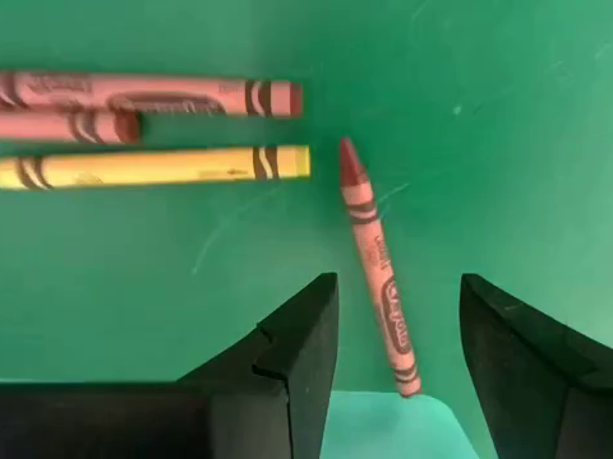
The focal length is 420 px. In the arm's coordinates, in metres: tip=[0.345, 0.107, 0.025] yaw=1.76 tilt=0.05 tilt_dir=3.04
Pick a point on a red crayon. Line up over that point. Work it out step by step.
Red crayon: at (377, 269)
Where the gripper would land: (400, 260)
Error right in the image ≈ -0.008 m
Error up in the image ≈ 0.000 m
Image right, in the arm's axes = (cos(yaw), sin(yaw)) = (cos(1.76), sin(1.76)) = (-0.188, 0.982)
Image up, in the arm's axes = (-sin(yaw), cos(yaw)) = (-0.982, -0.188)
Move = error right * image right + error up * image up = -0.008 * (-0.188, 0.982) + 0.000 * (-0.982, -0.188) = (0.002, -0.008) m
Goal = tip + move = (0.345, 0.107) + (0.002, -0.008) = (0.347, 0.099) m
Distance to move = sqrt(0.002^2 + (-0.008)^2) = 0.008 m
Lined up already (within 0.02 m)? 0.008 < 0.02, so yes
